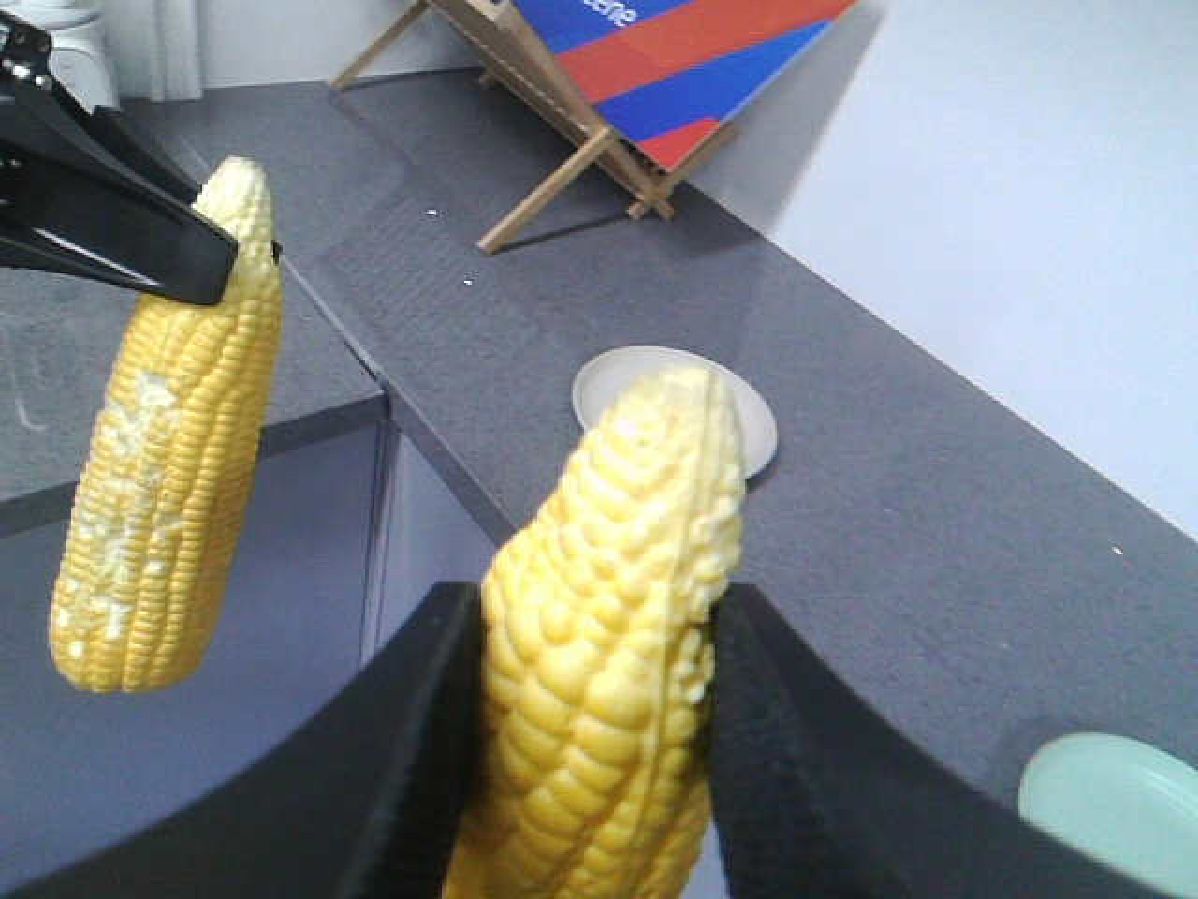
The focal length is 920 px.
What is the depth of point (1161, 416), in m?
0.908
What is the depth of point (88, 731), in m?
0.933
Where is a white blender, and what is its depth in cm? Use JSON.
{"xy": [81, 64], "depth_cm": 93.6}
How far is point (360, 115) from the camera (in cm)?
126.4
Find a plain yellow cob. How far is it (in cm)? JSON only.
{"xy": [169, 472], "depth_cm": 28.9}
